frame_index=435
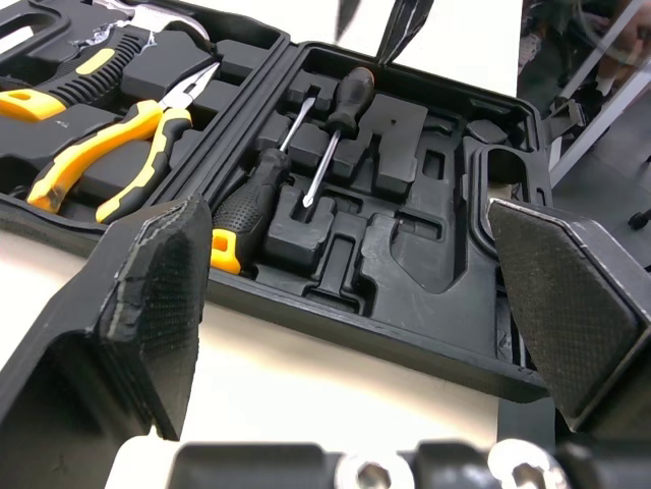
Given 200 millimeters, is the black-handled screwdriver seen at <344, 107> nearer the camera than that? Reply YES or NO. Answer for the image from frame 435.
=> NO
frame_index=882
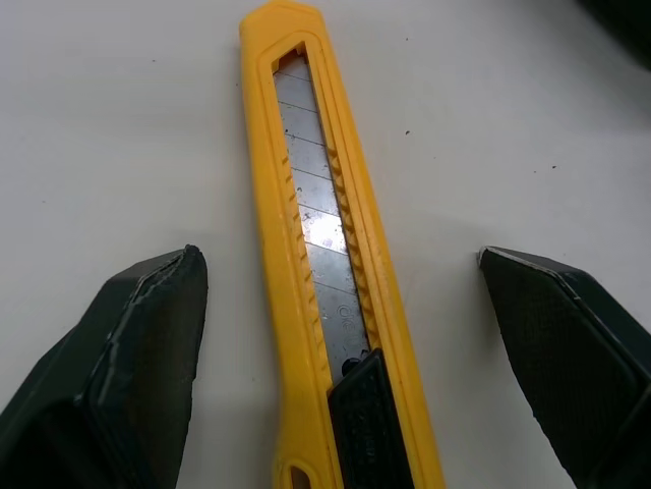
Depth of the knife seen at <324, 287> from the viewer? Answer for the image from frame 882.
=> About 89 millimeters
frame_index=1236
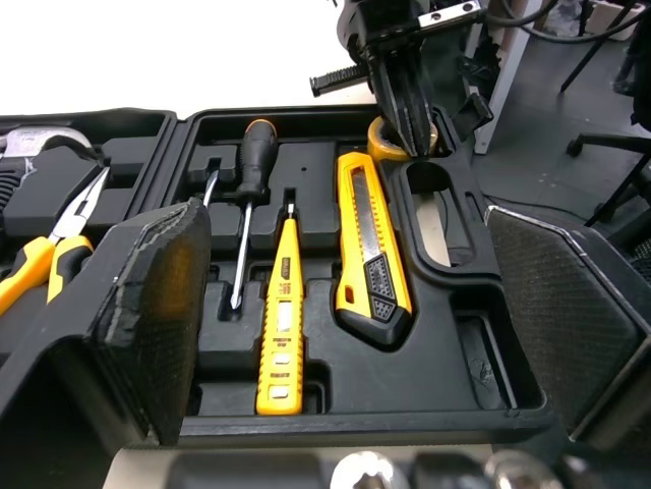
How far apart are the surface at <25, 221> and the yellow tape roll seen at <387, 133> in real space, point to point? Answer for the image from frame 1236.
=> About 232 millimeters
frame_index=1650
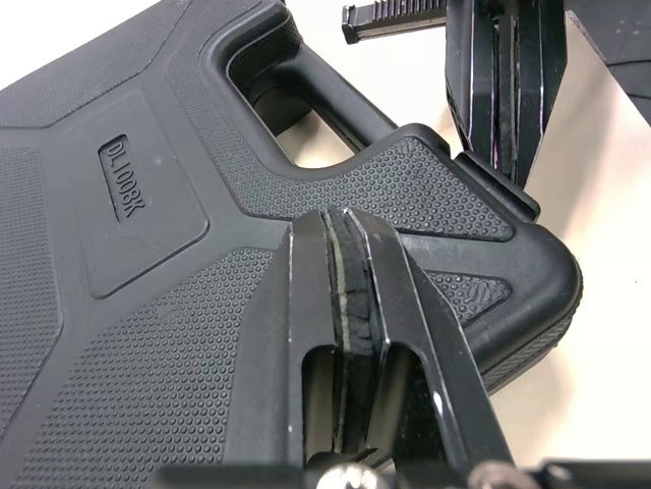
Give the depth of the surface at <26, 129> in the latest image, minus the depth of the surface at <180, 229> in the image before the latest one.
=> 103 millimeters
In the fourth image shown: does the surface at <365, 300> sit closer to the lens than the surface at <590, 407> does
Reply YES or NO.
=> YES
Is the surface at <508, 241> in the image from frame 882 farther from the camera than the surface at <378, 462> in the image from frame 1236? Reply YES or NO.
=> NO
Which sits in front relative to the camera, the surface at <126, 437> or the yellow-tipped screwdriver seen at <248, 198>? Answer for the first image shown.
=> The surface at <126, 437>
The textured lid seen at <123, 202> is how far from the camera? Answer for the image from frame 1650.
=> About 141 millimeters
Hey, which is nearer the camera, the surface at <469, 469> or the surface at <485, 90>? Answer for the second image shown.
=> The surface at <469, 469>
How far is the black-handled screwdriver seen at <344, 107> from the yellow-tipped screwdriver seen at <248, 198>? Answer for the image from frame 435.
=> About 104 millimeters
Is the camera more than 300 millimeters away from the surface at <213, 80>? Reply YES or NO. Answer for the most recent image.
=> NO
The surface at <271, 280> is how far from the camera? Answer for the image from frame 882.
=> About 89 millimeters
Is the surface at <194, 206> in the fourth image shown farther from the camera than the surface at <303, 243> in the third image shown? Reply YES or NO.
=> NO
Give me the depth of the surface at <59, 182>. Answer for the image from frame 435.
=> About 194 millimeters
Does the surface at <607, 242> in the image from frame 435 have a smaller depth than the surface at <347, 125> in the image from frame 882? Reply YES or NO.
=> YES
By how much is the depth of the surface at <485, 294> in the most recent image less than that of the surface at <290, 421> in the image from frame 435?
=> 69 millimeters
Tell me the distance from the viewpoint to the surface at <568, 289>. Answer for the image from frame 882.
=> About 69 millimeters
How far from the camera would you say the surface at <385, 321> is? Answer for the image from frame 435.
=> About 180 millimeters
